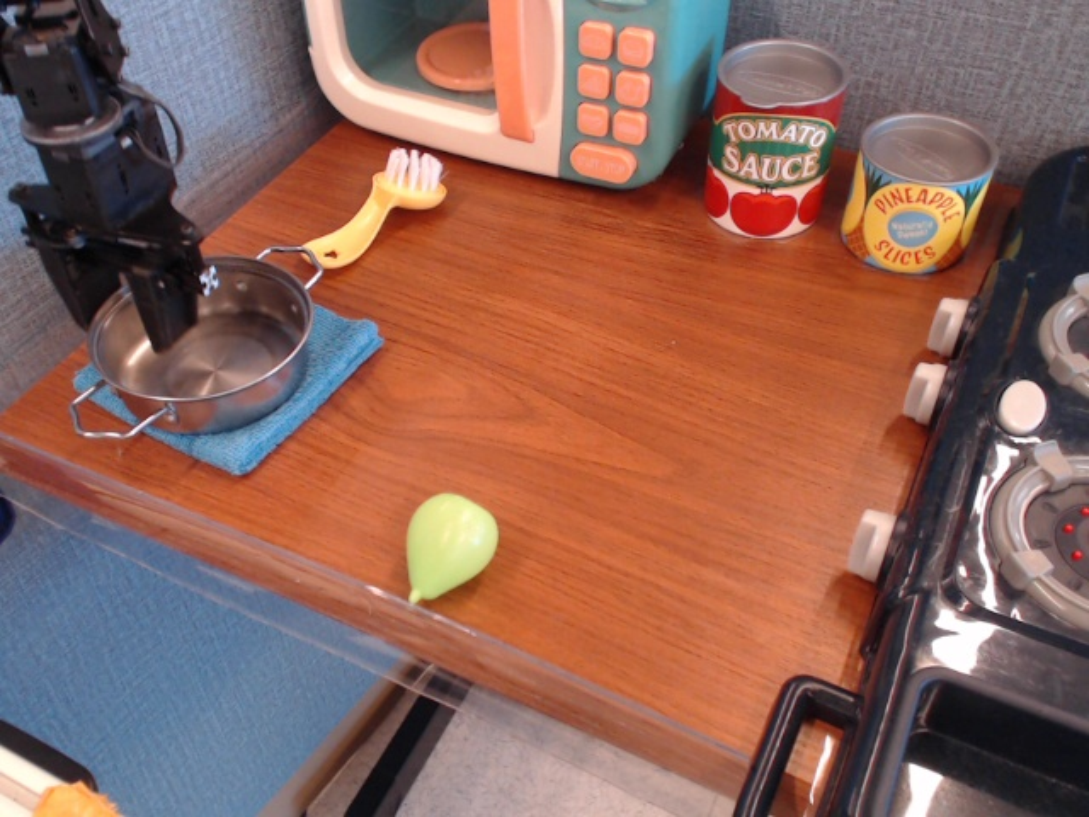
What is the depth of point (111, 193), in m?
0.44
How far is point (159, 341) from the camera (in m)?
0.48
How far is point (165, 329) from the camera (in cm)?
47.1
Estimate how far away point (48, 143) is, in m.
0.41
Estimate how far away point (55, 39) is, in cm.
40.0
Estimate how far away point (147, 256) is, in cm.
45.4
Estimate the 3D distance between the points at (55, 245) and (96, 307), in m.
0.04
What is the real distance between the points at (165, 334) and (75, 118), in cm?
10.2
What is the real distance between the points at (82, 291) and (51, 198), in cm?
4.6
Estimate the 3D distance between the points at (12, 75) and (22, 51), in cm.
1.1
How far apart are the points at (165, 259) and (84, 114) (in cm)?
6.7
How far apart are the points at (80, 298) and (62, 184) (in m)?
0.07
